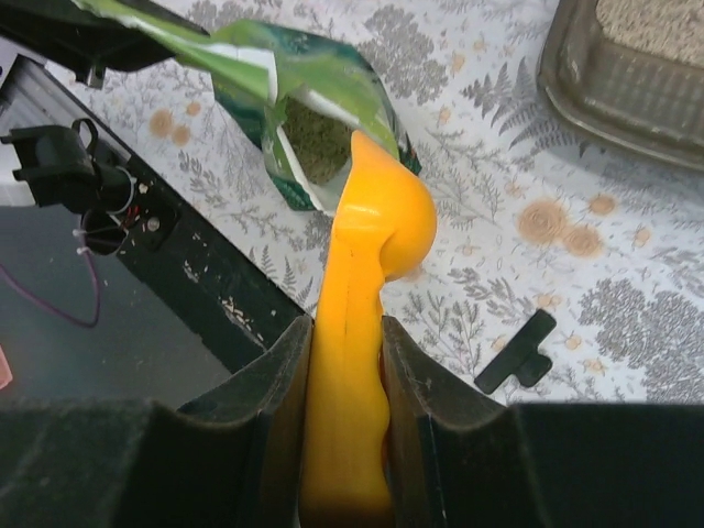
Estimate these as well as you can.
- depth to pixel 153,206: 583 millimeters
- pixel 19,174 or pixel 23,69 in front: Pixel 19,174
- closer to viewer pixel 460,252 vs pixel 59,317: Pixel 460,252
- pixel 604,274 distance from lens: 409 millimeters
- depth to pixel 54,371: 638 millimeters
